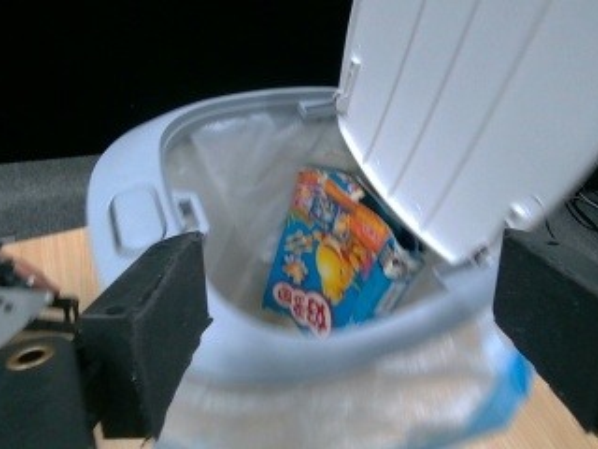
<question>Has the tilted lid at pixel 481,101 got more than 3.3 inches of space between it and the camera?</question>
<answer>Yes.</answer>
